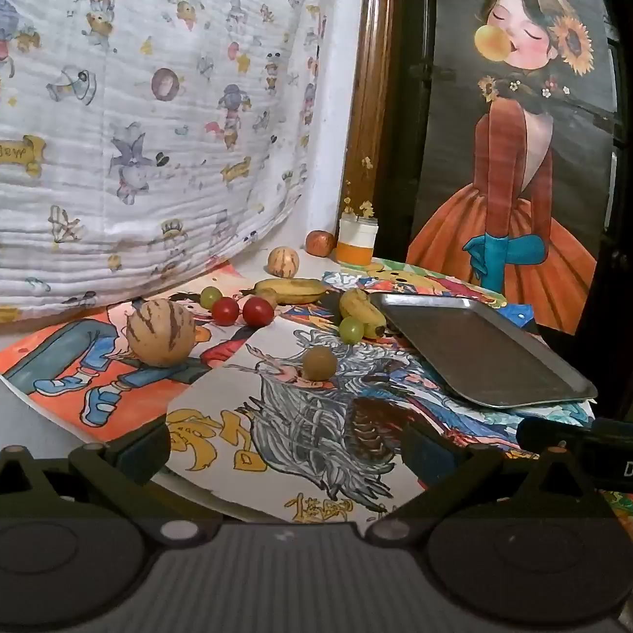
Can the hand, opened 2 cm, get around the large striped melon @ [161, 330]? Write 1 for yes and 0 for no.
0
How far away from the viewer does the metal tray sit, in centimetres?
36.1 cm
dist the large striped melon @ [161, 330] to the metal tray @ [489, 361], in centimetres?
34.0 cm
